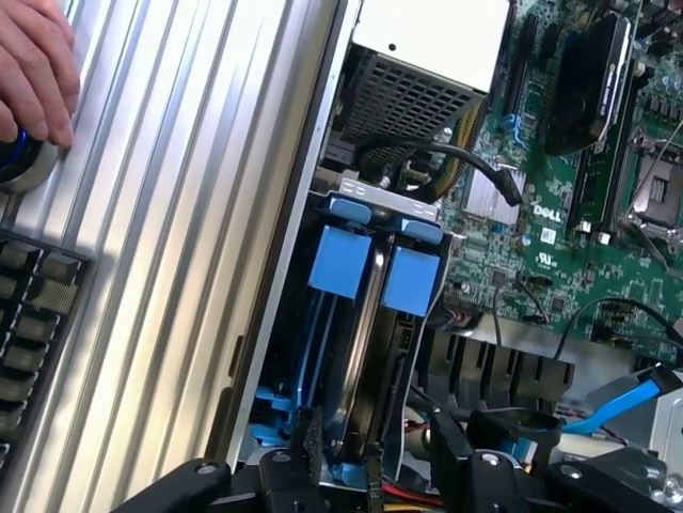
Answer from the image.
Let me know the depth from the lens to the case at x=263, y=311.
15.3 cm
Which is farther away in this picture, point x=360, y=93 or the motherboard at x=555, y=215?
the motherboard at x=555, y=215
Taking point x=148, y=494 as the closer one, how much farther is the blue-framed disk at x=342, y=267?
8.8 cm
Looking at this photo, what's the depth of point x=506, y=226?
34.0 cm
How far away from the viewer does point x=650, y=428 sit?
26.8 cm
